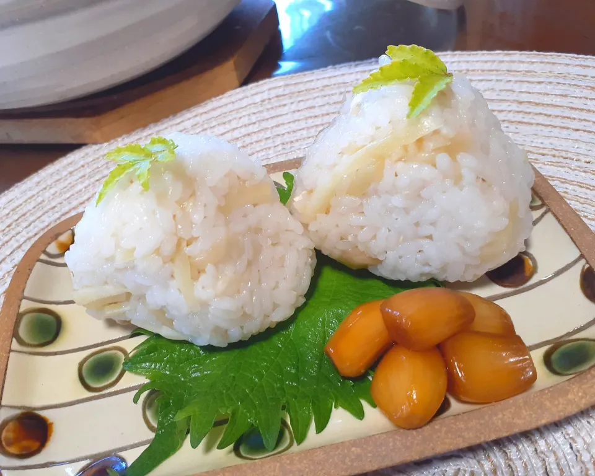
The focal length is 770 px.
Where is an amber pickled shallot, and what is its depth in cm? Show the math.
Position in the image: (487, 366)
Opposite edges: (445, 360), (535, 372)
Size in pixels = √((535 - 445)² + (372 - 360)²) = 91 px
True size ≈ 2.6 cm
Distance = focal length × true size / size in pixels = 770 × 2.6 / 91 = 22.0 cm
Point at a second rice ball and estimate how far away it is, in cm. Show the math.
Position in the image: (416, 186)
Opposite edges: (297, 176), (529, 195)
Size in pixels = √((529 - 297)² + (195 - 176)²) = 233 px
True size ≈ 7.2 cm
Distance = focal length × true size / size in pixels = 770 × 7.2 / 233 = 23.8 cm
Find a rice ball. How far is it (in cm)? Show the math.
Position in the image: (193, 248)
Opposite edges: (67, 254), (312, 243)
Size in pixels = √((312 - 67)² + (254 - 243)²) = 245 px
True size ≈ 7.4 cm
Distance = focal length × true size / size in pixels = 770 × 7.4 / 245 = 23.3 cm
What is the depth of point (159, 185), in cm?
22.6
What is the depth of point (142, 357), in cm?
24.6
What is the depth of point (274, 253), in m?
0.24
